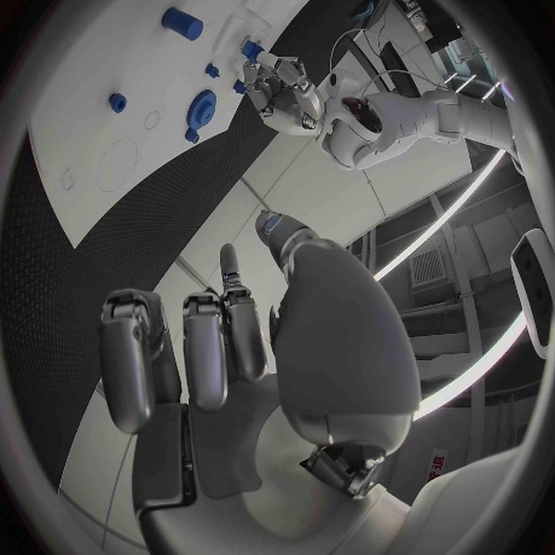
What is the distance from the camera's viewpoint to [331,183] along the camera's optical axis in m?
1.28

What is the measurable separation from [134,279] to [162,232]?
14.7 centimetres

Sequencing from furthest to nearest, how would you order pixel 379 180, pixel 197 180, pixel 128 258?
pixel 379 180, pixel 197 180, pixel 128 258

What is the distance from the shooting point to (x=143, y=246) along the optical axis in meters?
0.34

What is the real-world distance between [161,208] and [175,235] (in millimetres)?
266

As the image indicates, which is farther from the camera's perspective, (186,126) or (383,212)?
(383,212)

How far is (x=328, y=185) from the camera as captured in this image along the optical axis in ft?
4.24

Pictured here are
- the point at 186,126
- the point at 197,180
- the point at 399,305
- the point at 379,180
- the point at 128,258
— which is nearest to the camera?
the point at 186,126

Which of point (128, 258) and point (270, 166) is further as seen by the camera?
point (270, 166)

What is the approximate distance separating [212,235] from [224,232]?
0.346ft

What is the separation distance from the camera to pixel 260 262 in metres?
1.40

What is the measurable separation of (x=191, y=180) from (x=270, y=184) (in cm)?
100.0

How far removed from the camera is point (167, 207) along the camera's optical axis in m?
0.35

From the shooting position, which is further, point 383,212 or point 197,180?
point 383,212

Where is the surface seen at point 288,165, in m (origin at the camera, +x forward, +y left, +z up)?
(1.247, -0.094, 0.748)

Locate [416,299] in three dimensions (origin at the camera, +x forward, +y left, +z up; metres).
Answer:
(2.100, -2.253, -0.268)

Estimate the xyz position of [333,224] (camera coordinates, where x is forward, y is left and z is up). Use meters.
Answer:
(1.399, -0.498, 0.381)

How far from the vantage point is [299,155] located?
4.010ft

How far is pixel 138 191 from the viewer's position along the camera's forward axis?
0.661 ft

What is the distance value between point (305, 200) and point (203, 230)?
875 mm

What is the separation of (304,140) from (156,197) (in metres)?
1.29

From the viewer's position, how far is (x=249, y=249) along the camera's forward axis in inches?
53.48

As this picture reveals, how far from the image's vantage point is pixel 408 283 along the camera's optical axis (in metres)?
2.27
